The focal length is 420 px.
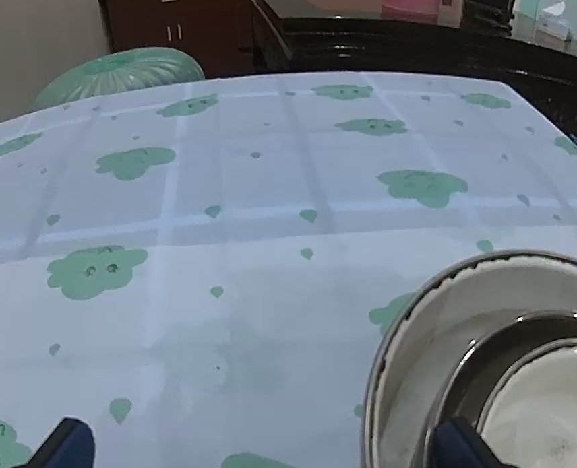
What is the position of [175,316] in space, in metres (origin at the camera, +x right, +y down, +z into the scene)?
(-0.060, 0.043, 0.209)

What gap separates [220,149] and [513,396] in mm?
287

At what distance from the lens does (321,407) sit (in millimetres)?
171

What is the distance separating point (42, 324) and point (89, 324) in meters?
0.033

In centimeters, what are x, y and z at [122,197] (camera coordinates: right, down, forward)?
(-12.3, -3.0, 29.2)

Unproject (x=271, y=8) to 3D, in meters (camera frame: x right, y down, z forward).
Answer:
(-0.026, -0.460, 0.745)

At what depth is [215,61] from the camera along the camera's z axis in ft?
7.954

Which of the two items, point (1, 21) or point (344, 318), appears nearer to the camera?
point (344, 318)

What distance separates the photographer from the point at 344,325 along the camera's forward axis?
8.11 inches

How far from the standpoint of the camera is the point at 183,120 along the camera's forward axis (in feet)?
1.277

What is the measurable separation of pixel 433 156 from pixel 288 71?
19.01 inches

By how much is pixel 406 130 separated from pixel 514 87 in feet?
2.032

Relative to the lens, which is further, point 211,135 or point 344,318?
point 211,135

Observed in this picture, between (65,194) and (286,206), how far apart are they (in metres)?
0.181

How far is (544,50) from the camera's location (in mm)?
719

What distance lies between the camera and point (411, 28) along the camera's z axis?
0.679 meters

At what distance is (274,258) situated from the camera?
242 millimetres

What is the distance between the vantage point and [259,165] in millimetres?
317

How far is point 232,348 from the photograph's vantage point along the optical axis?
0.640ft

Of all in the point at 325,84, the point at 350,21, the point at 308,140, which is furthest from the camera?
the point at 350,21

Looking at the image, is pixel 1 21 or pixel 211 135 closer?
pixel 211 135

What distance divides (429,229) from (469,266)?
11.7 centimetres

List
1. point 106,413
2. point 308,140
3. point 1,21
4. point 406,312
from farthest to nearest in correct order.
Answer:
point 1,21 > point 308,140 > point 106,413 > point 406,312
